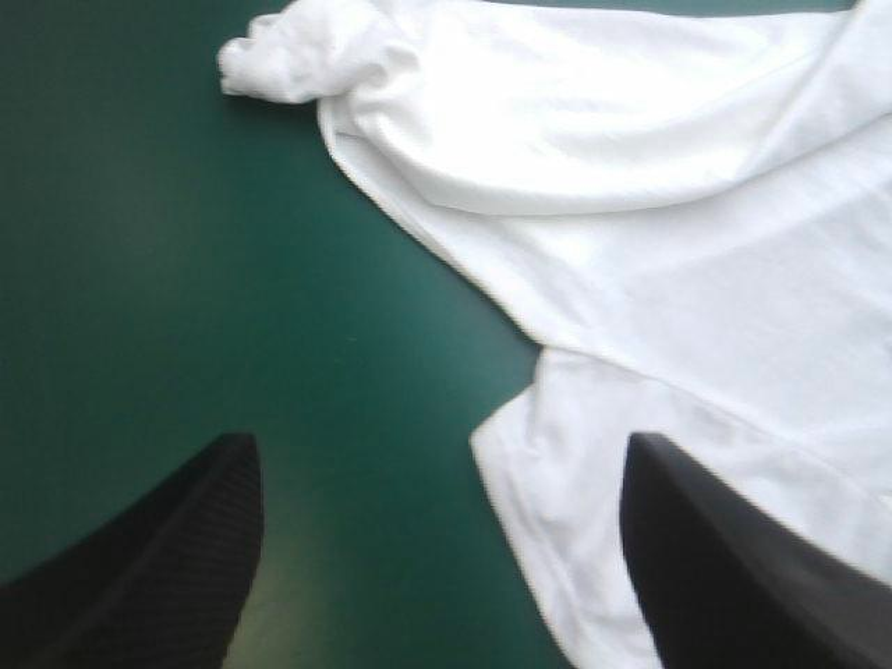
The lateral offset of the cloth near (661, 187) from the gripper fingertips is 114 millimeters right.
The range from the camera to the cloth is 356 millimeters.
